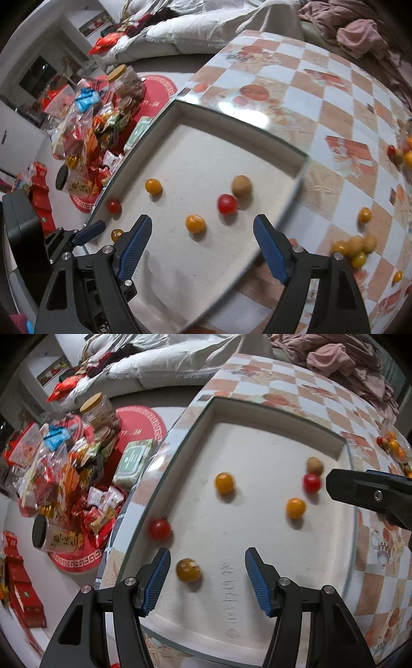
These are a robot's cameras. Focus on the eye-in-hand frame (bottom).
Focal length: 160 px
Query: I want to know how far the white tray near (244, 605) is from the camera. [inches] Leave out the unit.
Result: 5.1
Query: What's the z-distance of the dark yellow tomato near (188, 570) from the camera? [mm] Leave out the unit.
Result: 129
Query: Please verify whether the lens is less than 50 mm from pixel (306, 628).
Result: Nope
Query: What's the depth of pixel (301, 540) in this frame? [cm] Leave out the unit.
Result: 14.3
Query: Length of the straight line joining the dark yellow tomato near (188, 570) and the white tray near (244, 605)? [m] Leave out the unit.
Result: 0.066
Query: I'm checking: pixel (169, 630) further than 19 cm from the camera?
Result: Nope
